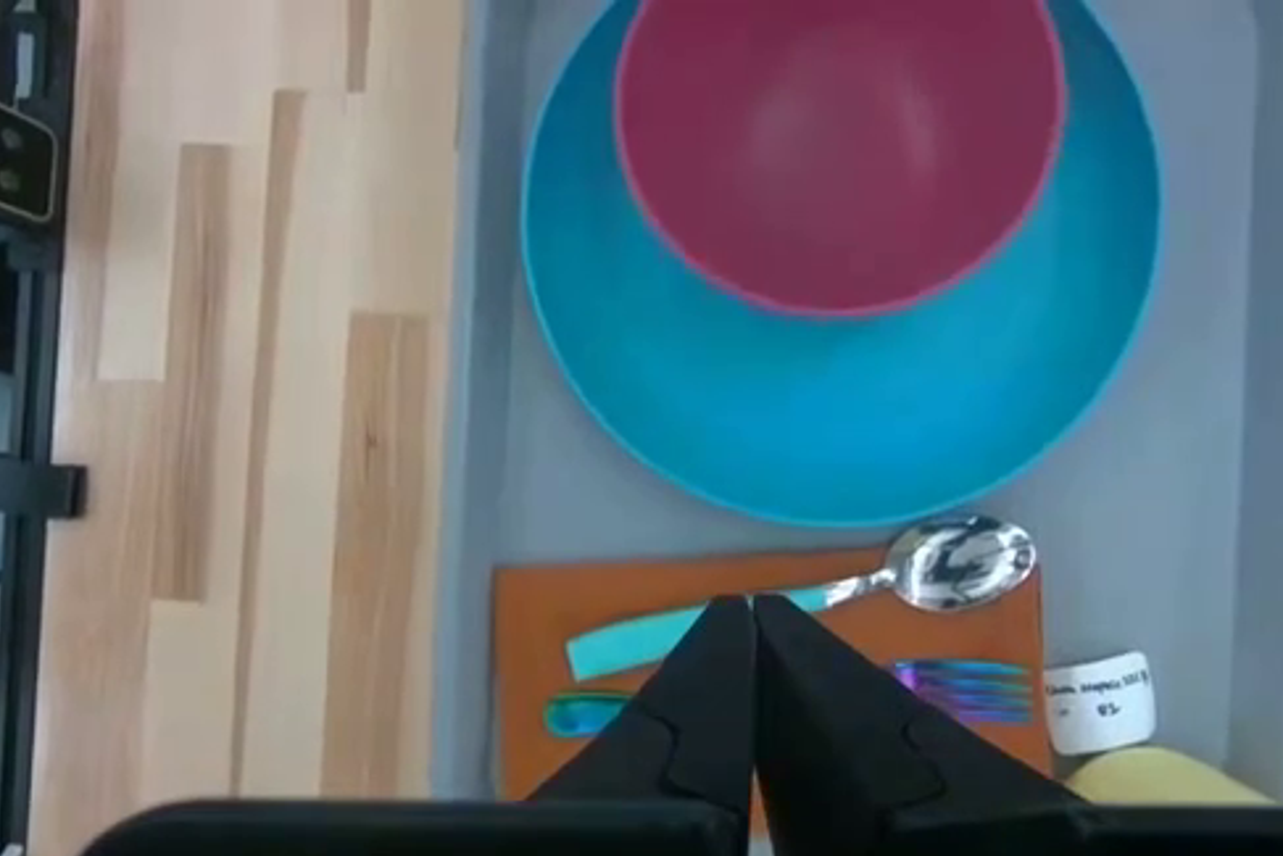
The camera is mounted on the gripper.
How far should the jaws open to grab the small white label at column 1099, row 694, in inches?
~1.7 in.

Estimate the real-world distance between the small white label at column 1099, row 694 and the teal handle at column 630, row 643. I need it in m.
~0.196 m.

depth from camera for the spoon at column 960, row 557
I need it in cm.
~34.7 cm.

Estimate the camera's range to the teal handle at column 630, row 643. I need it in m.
~0.364 m.

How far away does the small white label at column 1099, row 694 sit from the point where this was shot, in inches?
~14.0 in.

